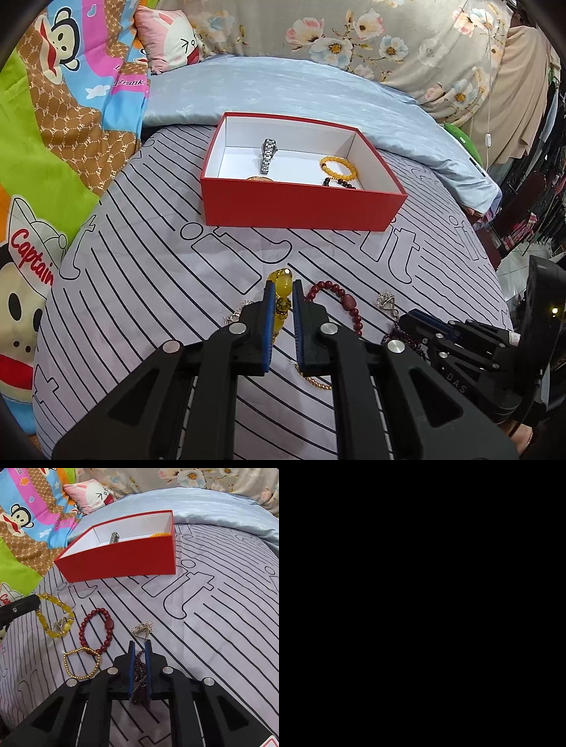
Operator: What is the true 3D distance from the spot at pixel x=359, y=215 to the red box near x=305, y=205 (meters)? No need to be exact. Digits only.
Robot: 0.07
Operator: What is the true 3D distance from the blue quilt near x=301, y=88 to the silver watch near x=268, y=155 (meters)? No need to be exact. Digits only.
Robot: 0.42
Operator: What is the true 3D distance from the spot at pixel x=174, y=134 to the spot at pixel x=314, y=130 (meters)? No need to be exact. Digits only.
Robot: 0.26
